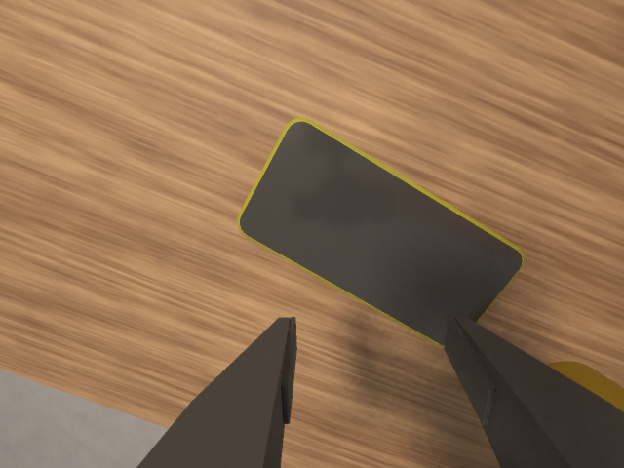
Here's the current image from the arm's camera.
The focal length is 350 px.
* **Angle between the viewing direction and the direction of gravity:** 16 deg
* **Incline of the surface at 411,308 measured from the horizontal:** 0 deg
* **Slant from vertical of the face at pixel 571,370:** 8 deg
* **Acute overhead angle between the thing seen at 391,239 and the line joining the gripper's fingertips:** 31 deg
